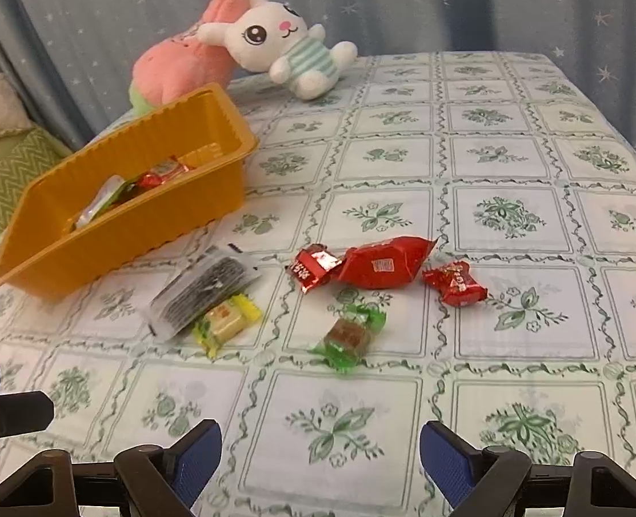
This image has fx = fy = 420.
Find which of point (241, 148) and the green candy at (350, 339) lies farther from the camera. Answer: Point (241, 148) sits farther back.
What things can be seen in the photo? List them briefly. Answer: Wrapped candies and snacks, a plastic bin, plush toys, a patterned tablecloth, a curtain, gripper fingers
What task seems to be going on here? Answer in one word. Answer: Sorting
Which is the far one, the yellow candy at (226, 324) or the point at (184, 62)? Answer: The point at (184, 62) is the farther one.
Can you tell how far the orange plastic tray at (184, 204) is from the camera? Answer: Approximately 13.5 in.
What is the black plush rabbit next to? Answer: The rabbit is white, not black; it's next to a pink plush.
